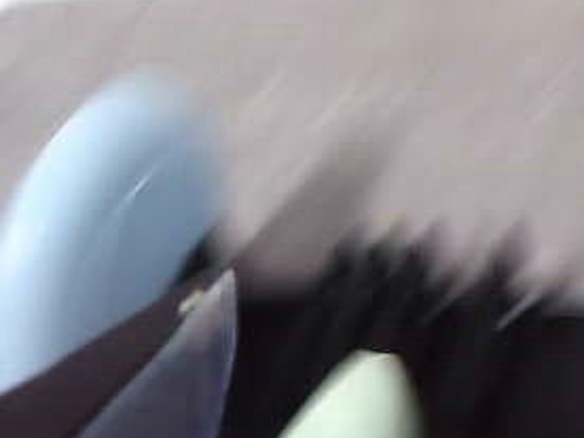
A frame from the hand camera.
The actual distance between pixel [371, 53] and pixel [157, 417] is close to 68.8 cm.
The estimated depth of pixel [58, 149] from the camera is 47.4 cm.
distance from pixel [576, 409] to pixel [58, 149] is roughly 28.6 cm
